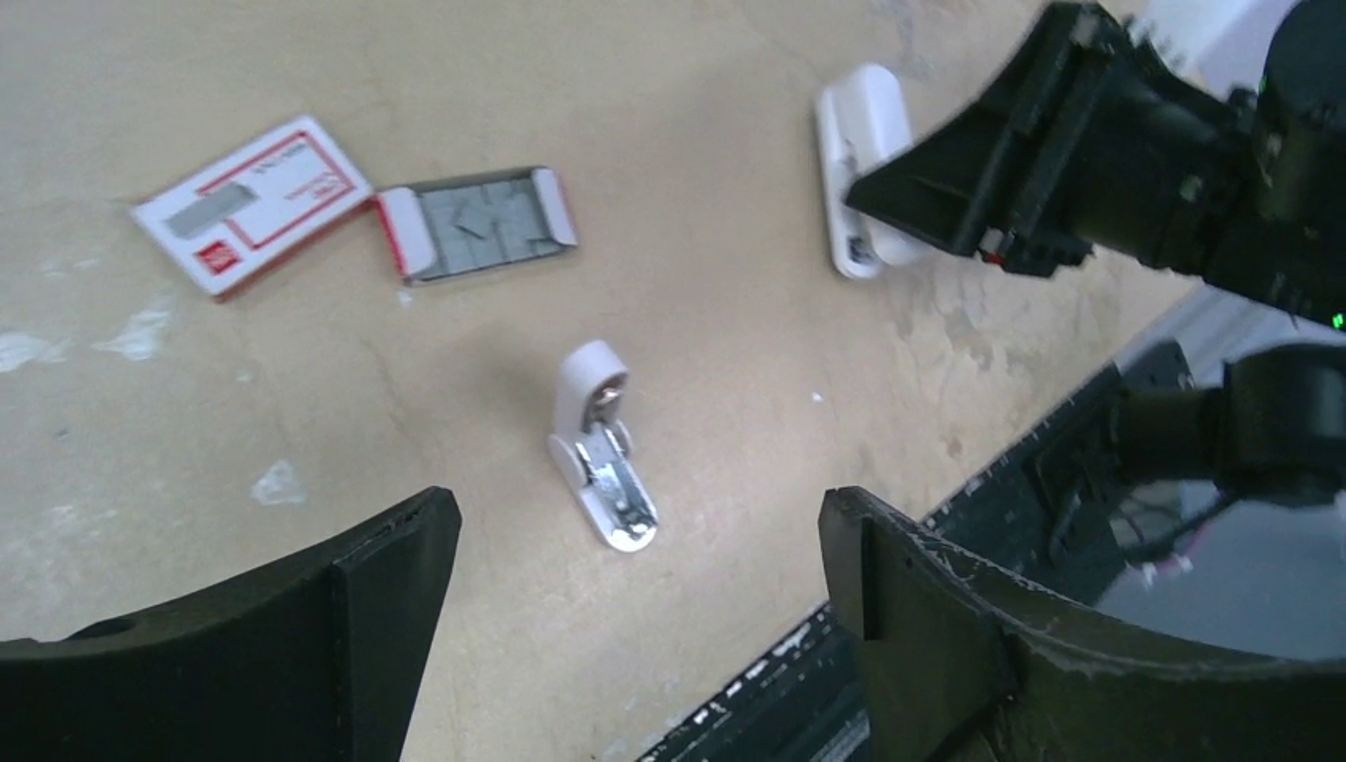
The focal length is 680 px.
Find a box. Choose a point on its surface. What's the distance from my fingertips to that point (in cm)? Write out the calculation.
Where the fingertips would meet: pixel (647, 503), depth ≈ 14.8 cm
Box: pixel (269, 197), depth ≈ 24.3 cm
Forward = object depth - fingertip depth = 24.3 - 14.8 = 9.5 cm
Right of the fingertips ≈ -14.1 cm
Down from the fingertips ≈ -9.3 cm
Straight-line distance = √(forward² + right² + down²) = √(9.5² + (-14.1)² + (-9.3)²) = 19.4 cm
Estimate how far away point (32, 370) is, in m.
0.221
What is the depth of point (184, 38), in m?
0.249
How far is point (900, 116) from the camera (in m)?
0.348
